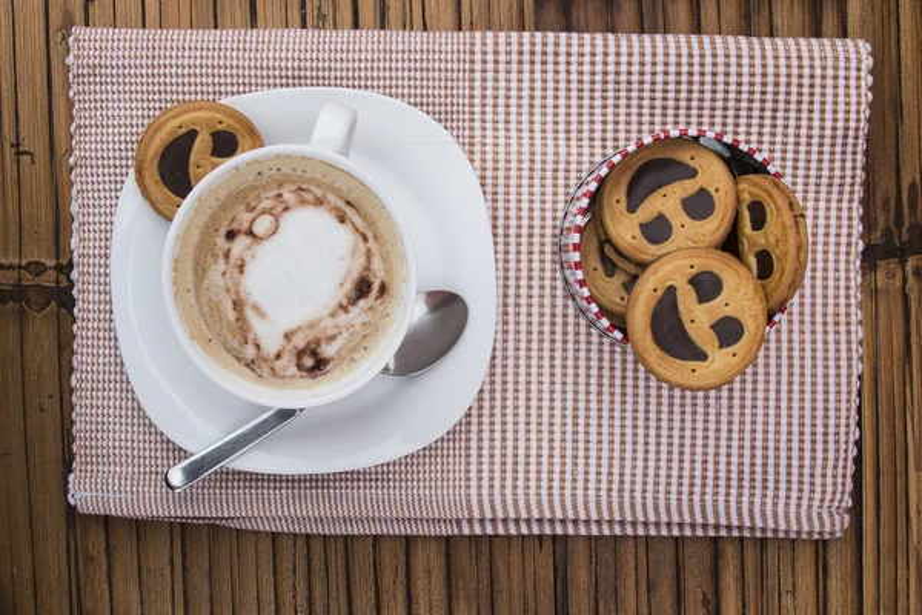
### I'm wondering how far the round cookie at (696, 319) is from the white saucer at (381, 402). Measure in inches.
~5.2in

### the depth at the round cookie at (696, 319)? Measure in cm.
~51.6cm

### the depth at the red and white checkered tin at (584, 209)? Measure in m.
~0.525m

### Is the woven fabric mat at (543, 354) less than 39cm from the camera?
no

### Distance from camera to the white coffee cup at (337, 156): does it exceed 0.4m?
yes

